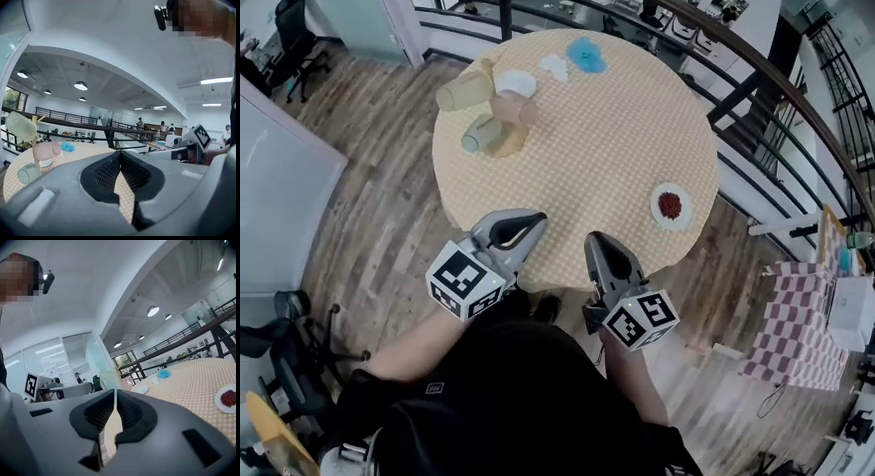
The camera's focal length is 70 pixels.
Find the distance between the spot at pixel 147,68 and the camera.
5.4 feet from the camera.
How far off is the spot at pixel 179,99 from whoever took this picture?
10.0 feet from the camera.
For this image, determine the depth of the spot at pixel 134,55.
About 4.6 feet.
